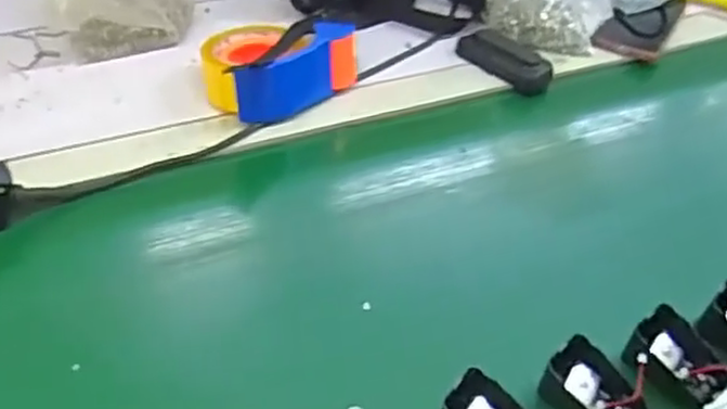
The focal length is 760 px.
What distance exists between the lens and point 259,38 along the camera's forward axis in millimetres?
782

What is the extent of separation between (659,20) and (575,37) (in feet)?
0.732

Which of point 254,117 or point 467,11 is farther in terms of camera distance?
point 467,11

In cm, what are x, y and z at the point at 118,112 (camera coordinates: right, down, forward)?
(-24.8, -9.3, 75.5)

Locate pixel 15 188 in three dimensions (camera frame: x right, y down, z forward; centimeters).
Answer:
(-28.7, -1.3, 61.3)

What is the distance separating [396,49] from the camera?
886 mm

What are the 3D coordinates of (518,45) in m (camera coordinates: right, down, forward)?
(0.172, -0.178, 0.857)

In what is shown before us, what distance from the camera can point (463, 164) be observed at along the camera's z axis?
73.0 cm

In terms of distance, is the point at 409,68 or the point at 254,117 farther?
the point at 409,68

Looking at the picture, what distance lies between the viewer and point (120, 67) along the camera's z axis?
0.815m

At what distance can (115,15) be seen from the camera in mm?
783

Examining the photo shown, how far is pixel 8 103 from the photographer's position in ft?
2.430

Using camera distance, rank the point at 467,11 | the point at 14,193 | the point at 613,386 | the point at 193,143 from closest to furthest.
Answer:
the point at 613,386, the point at 14,193, the point at 193,143, the point at 467,11

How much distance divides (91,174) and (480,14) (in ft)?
1.683

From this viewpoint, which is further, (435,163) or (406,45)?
(406,45)

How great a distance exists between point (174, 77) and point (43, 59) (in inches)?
6.07

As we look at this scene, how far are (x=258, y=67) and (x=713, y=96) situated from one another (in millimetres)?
505

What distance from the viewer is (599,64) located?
903mm

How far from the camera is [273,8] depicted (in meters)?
0.933

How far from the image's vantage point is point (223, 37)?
0.781 meters

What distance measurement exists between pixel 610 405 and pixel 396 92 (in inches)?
15.15

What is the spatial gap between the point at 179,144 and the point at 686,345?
1.536ft

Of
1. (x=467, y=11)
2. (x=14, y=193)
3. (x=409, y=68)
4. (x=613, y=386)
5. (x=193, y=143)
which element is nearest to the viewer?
(x=613, y=386)
